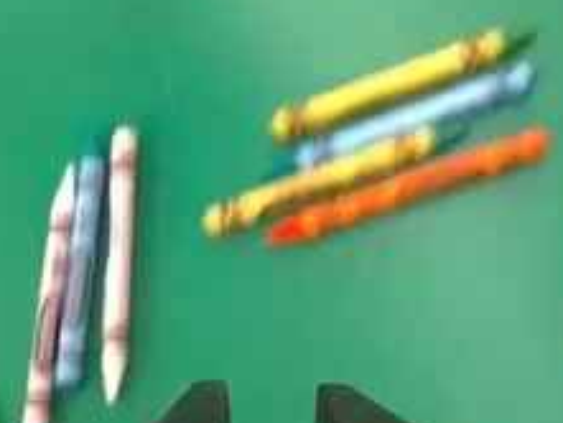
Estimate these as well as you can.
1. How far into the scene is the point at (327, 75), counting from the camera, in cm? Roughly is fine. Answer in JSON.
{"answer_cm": 29}
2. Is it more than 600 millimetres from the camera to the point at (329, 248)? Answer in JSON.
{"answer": false}
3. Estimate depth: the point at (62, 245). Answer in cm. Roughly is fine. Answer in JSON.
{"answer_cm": 28}
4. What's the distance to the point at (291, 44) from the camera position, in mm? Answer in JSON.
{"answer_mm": 297}
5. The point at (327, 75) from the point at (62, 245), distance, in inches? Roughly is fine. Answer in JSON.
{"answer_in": 4}
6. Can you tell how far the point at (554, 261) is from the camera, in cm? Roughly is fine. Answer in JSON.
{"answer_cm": 27}
